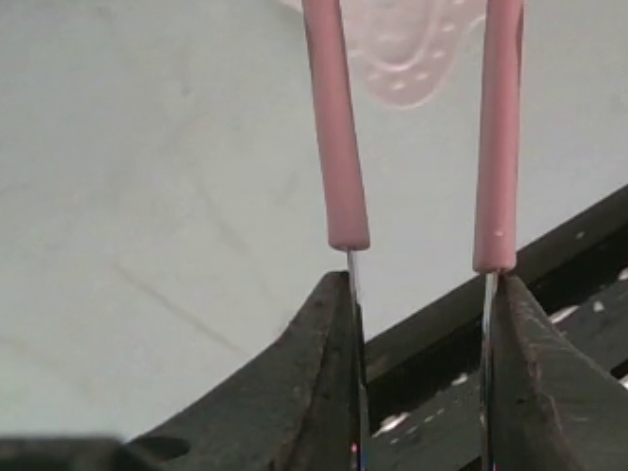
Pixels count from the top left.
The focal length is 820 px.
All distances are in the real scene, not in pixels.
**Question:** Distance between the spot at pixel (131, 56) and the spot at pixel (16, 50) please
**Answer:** The distance is about 3.1 centimeters.

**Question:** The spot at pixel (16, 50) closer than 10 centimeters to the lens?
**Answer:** No

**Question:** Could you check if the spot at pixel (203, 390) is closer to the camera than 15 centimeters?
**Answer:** No

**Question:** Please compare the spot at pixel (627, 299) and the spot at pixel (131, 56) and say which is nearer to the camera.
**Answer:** The nearer one is the spot at pixel (131, 56).

